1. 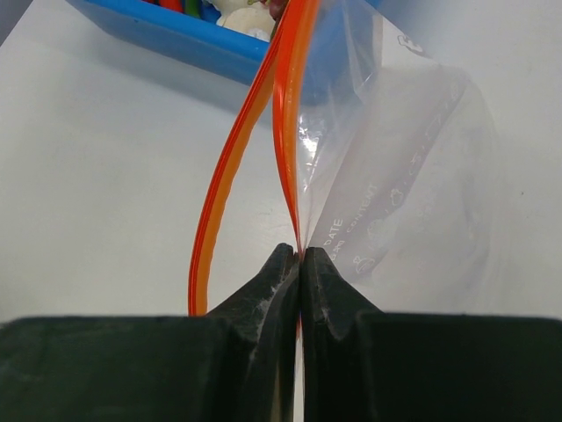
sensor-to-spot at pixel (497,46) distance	15in
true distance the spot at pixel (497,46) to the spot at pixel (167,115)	15in
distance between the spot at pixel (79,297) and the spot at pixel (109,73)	11in
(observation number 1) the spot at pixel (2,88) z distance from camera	21in
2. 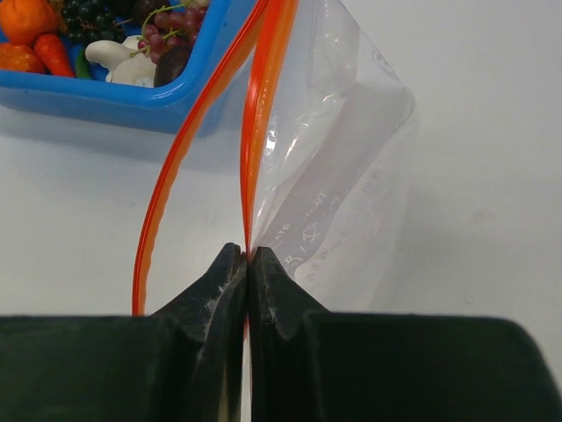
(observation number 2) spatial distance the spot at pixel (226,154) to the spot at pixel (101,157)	6in
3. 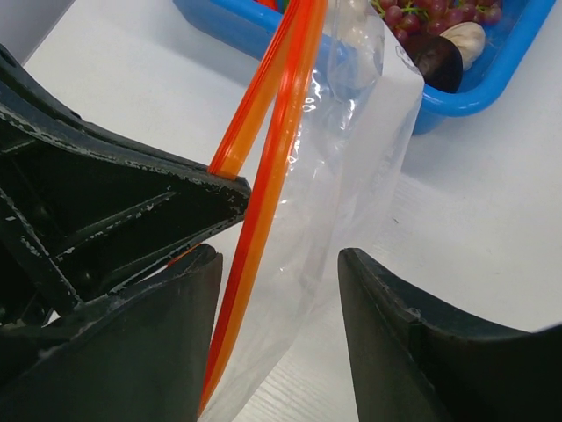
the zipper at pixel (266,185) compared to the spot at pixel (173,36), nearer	the zipper at pixel (266,185)
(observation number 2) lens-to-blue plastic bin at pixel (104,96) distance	13in
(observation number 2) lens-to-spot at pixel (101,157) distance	18in
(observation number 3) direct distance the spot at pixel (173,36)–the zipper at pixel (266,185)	17in
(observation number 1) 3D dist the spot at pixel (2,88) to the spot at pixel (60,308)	13in
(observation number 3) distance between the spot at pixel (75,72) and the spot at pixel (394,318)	21in
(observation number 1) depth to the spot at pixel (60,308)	17in
